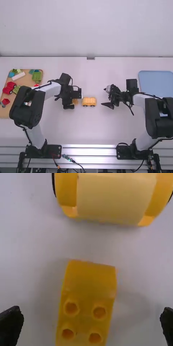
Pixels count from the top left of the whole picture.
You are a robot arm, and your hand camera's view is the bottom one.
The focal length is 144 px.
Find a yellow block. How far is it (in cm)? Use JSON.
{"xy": [86, 291], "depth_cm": 8.2}
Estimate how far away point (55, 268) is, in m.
0.103
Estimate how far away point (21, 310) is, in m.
0.108
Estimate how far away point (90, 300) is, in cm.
8.3
